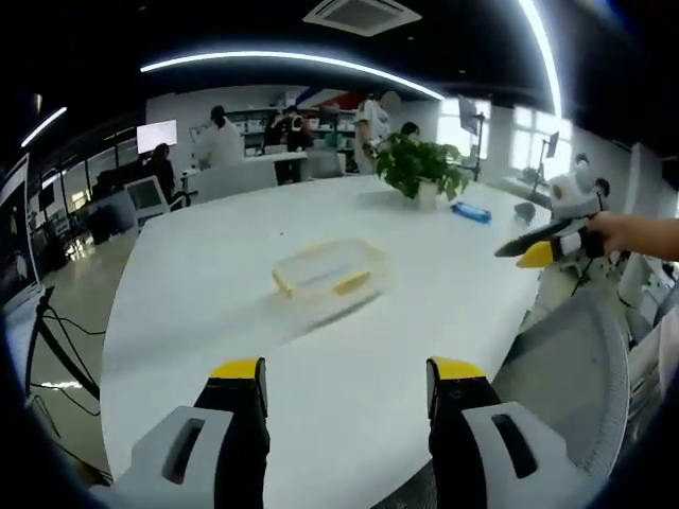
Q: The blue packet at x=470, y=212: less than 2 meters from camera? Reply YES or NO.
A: YES.
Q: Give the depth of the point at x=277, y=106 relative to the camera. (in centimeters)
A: 390.9
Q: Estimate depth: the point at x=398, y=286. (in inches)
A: 16.8
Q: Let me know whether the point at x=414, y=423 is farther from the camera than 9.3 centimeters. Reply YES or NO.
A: YES.
